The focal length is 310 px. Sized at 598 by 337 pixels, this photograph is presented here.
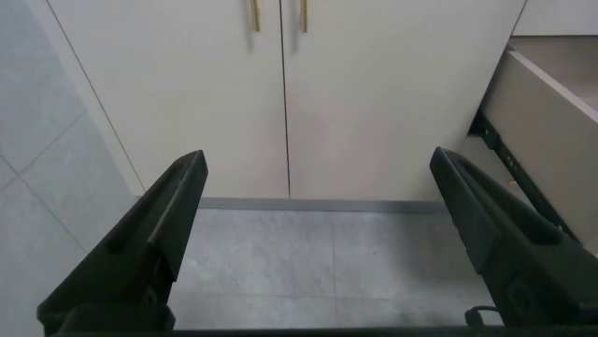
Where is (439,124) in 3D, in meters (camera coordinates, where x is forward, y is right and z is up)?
(0.683, 0.317, 0.107)

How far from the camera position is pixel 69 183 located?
24.99 inches

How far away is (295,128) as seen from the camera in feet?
2.296

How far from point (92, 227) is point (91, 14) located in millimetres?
456

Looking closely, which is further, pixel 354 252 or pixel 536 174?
pixel 354 252

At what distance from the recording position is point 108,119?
2.236ft

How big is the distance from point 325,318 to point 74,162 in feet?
2.220

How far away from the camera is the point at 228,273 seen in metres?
0.836

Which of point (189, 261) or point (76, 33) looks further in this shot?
point (189, 261)

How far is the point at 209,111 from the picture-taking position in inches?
26.34

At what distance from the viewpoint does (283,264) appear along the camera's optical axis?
2.805 feet

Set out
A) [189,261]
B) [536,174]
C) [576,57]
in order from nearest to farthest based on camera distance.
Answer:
[536,174] < [576,57] < [189,261]

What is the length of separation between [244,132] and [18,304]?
0.527m

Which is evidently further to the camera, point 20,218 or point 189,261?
point 189,261

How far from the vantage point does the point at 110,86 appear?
2.057 ft

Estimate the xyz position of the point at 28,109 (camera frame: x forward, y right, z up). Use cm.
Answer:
(53.2, -48.0, 11.3)

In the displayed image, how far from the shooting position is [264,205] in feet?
3.178

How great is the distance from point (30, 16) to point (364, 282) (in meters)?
0.906

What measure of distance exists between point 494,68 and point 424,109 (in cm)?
14.6

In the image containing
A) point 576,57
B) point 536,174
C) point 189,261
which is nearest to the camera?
point 536,174

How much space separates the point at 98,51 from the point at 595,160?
831 mm

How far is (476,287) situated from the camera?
79.7cm

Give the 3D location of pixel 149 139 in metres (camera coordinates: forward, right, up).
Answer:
(0.723, -0.355, 0.078)
